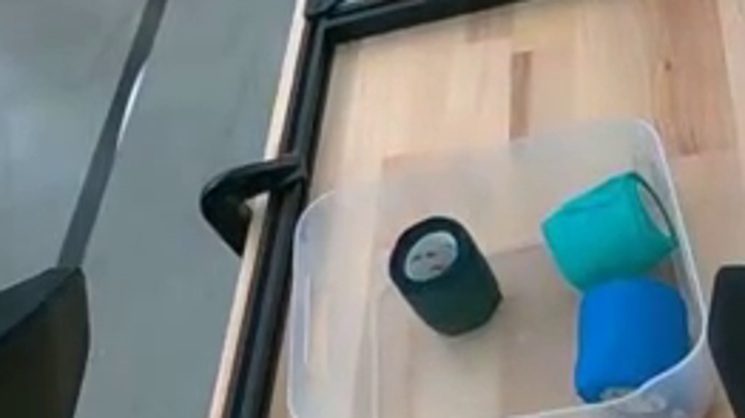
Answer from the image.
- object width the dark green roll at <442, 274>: 44 millimetres
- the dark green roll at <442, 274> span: 67 millimetres
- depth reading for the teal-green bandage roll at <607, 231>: 455 millimetres
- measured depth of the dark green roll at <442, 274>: 467 millimetres
